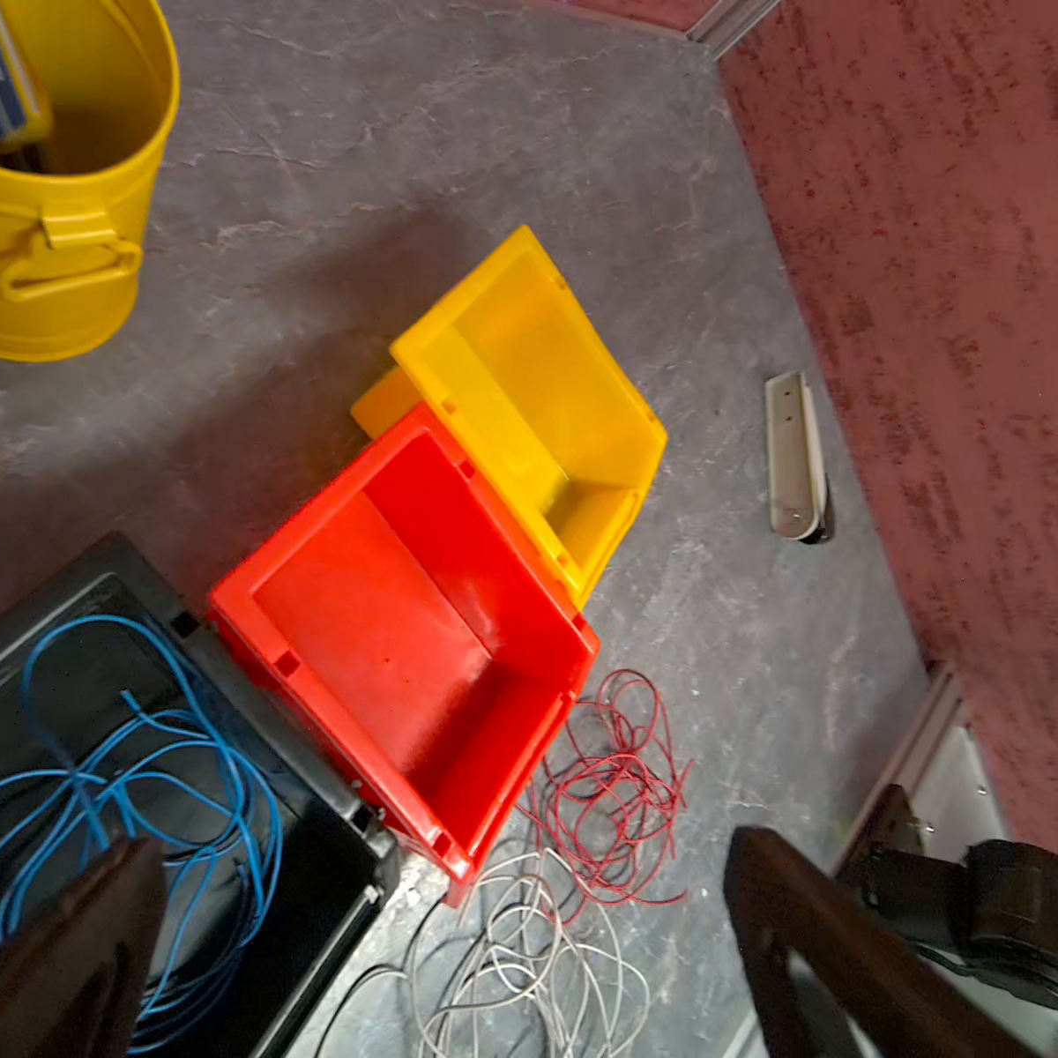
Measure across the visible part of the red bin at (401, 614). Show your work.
Real span ~ 12.1 cm
Edges: (325, 746), (536, 556)
Span in pixels = sqrt((536 - 325)**2 + (746 - 556)**2) = 284 px
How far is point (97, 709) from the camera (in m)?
0.24
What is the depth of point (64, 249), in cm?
17.5
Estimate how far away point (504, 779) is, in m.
0.29
